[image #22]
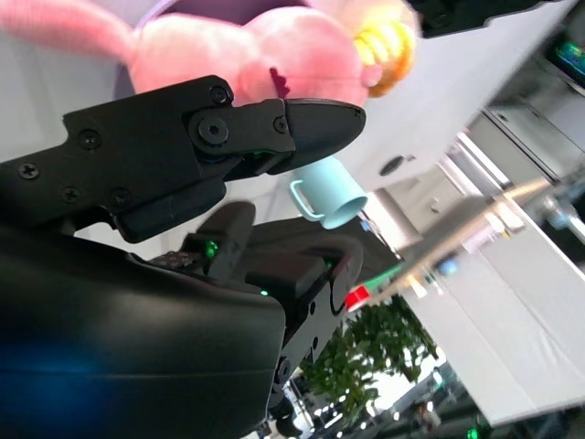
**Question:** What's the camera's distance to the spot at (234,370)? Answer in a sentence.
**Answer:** The camera is separated from the spot at (234,370) by 2.9 inches.

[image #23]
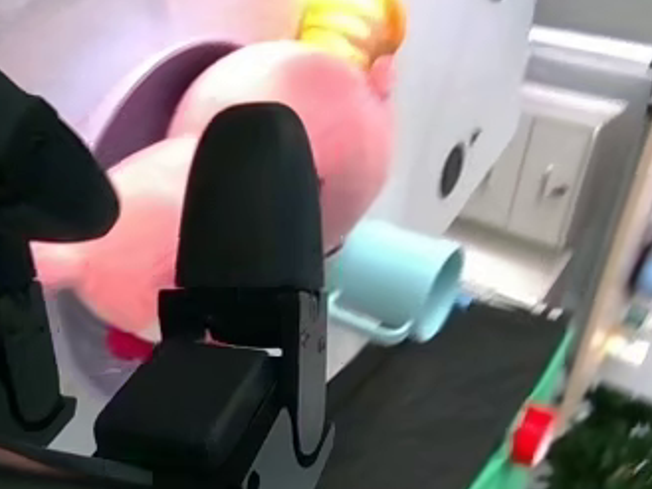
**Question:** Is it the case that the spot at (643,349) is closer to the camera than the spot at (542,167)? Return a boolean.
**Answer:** False

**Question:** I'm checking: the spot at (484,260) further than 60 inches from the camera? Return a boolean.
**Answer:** True

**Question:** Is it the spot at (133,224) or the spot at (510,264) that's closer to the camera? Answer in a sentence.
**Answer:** Comparing the spot at (133,224) and the spot at (510,264), the smaller distance from the camera belongs to the spot at (133,224).

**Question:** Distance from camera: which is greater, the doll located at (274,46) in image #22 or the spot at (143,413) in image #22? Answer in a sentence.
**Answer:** Between the doll located at (274,46) in image #22 and the spot at (143,413) in image #22, the one lying at greater depth is the doll located at (274,46) in image #22.

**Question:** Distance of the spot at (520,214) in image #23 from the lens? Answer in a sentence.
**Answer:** The distance from the camera to the spot at (520,214) in image #23 is 88.6 inches.

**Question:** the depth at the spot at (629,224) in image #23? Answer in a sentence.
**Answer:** The spot at (629,224) in image #23 has a depth from the camera of 81.2 inches.

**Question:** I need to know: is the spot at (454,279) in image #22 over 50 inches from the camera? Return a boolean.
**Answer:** True

